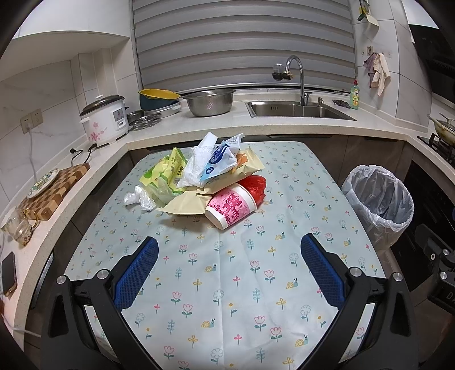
> Sweeping your gaze from the left side of the picture, which of the rice cooker at 103,118 or the pink-and-white paper cup at 233,202 would you notice earlier?
The rice cooker.
> Would a gripper starting at the right edge of the image have less or more risk of hitting the rice cooker at 103,118 than one at the left edge?
Less.
> If the pink-and-white paper cup at 233,202 and the rice cooker at 103,118 were slid sideways until both sat on one line of sight from the camera, which would be hidden behind the other, the pink-and-white paper cup at 233,202 or the rice cooker at 103,118?
The rice cooker.
> Plotting raw top-origin pixel (x, y) centers on a standard y-up chart, which point sits nearer the chart's bottom, the rice cooker at 103,118 or the pink-and-white paper cup at 233,202?
The rice cooker.
